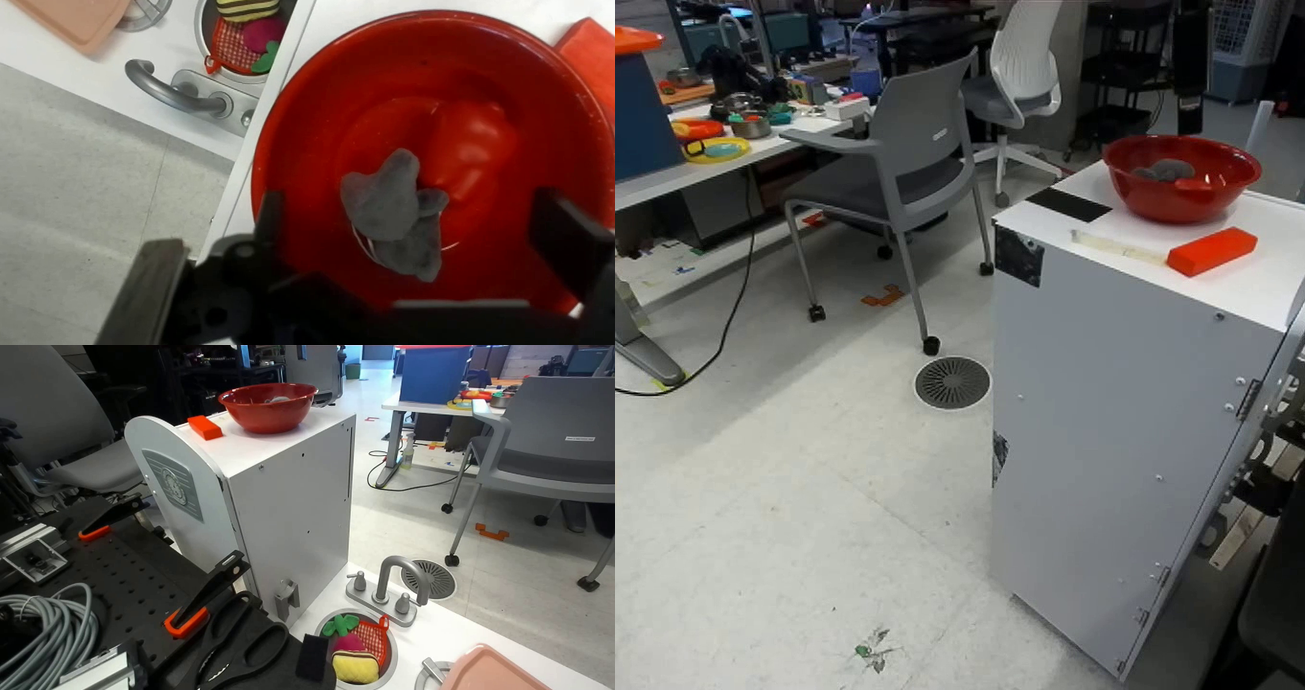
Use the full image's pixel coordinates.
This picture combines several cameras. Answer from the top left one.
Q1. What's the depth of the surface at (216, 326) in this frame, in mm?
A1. 117 mm, roughly.

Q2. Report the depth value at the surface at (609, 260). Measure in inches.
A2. Roughly 4.1 in from the viewpoint.

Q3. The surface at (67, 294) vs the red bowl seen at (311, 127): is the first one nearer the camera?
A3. no

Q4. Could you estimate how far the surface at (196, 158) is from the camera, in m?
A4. It's roughly 1.161 m from the lens.

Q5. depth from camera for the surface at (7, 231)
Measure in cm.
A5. It's about 126.8 cm away.

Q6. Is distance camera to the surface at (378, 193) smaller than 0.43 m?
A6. yes

